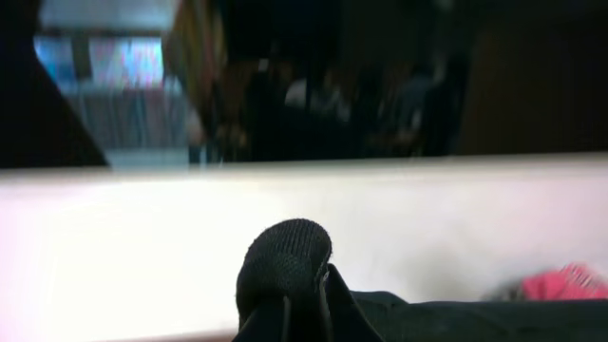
Q1. Estimate how far from the lens the surface at (198, 229) is.
A1. 23.8 inches

Q2. Check whether the distance from the camera to the surface at (1, 284) is below 49 inches. (Y/N)
A2. Y

Q3. Between the surface at (134, 185) and the surface at (398, 222), which is at greater depth?
A3. The surface at (398, 222)

